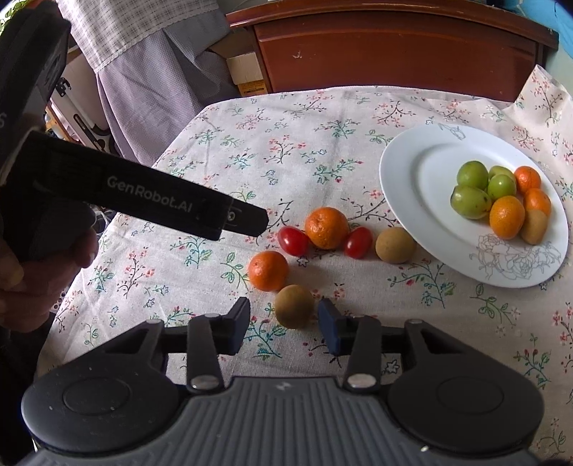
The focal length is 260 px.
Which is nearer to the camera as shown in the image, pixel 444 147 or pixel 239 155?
pixel 444 147

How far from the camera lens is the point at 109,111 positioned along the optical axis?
556 millimetres

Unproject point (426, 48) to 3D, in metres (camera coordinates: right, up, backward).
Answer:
(0.198, 0.265, -0.255)

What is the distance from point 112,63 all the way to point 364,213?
25.77 inches

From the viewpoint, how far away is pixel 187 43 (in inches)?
17.42

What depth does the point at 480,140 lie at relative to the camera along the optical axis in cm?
22.7

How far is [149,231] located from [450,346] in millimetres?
298

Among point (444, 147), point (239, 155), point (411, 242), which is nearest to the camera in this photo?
point (411, 242)

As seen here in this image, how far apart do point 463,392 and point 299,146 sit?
297 millimetres

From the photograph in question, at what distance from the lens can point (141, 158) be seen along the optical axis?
2.034 ft

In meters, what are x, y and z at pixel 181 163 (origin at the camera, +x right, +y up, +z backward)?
(-0.145, 0.111, -0.352)

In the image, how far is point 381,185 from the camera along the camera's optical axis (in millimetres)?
208

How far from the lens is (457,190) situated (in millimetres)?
177

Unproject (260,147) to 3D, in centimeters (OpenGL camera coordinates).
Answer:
(-2.8, 11.9, -32.4)

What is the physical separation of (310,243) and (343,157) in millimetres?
118

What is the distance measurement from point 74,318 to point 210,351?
0.878 ft

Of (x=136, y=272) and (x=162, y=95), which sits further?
(x=162, y=95)

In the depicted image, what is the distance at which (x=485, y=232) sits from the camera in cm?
17.2

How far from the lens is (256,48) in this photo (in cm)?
35.6

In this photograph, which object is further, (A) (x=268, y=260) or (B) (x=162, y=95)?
(B) (x=162, y=95)

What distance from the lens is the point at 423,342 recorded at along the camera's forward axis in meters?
0.07

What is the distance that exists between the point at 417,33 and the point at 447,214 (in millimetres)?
265

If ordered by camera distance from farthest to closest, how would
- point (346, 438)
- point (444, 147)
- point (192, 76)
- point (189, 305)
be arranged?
point (192, 76) > point (444, 147) > point (189, 305) > point (346, 438)
